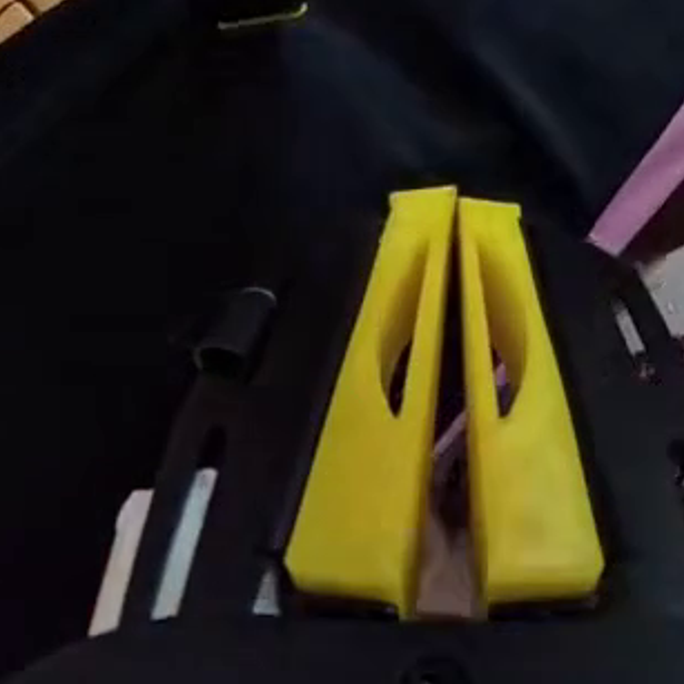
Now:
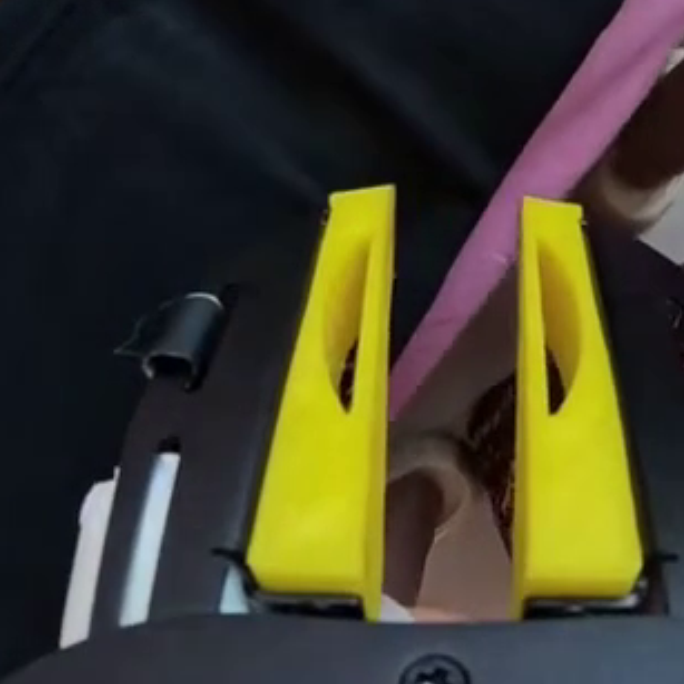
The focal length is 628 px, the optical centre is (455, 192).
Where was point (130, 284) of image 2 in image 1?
[234, 261]
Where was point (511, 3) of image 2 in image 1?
[621, 48]
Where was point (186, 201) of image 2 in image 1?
[306, 186]
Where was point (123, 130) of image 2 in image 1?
[248, 109]
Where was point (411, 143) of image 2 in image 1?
[525, 160]
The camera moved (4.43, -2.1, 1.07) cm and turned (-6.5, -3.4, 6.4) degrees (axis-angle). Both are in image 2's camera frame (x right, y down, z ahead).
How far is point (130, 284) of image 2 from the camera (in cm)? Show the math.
Match in image 1: (234, 261)
Lens distortion: too large to triangulate
Estimated depth ≈ 17.2 cm
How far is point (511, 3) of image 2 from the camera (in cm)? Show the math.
Match in image 1: (621, 48)
Lens distortion: small
Without the rotation = (621, 48) rotated by (6.5, 3.4, -6.4) degrees = (646, -53)
Parallax in x = 646 − 511 = 135 px
Pixels from centre = 646 − 455 = 191 px
Depth = (focal length × move right − pixels from centre × move ahead) ÷ parallax = (628 × 4.43 − 191 × 1.07) ÷ 135 = (2782.04 − 204.37) ÷ 135 = 2577.67 ÷ 135 = 19.1 cm
